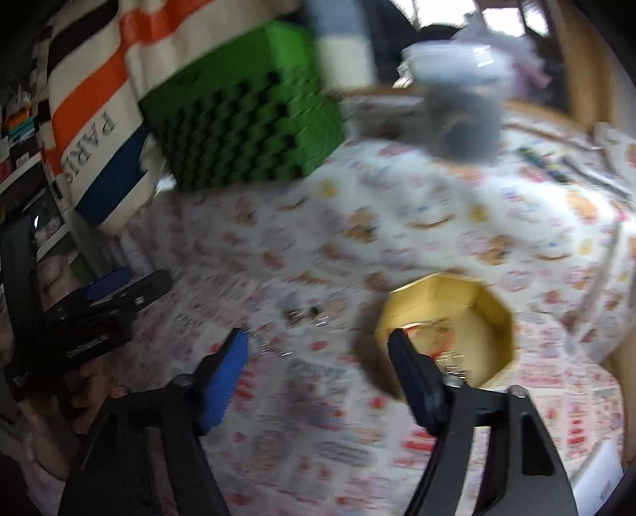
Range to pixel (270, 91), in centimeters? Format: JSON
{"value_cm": 13.9}
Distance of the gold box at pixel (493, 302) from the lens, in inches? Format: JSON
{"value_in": 7.3}
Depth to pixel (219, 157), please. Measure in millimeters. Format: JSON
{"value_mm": 195}
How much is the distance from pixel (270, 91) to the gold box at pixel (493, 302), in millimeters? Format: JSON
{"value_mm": 258}
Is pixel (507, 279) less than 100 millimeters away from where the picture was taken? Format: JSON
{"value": false}
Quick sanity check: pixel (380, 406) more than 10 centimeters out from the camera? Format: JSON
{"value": true}
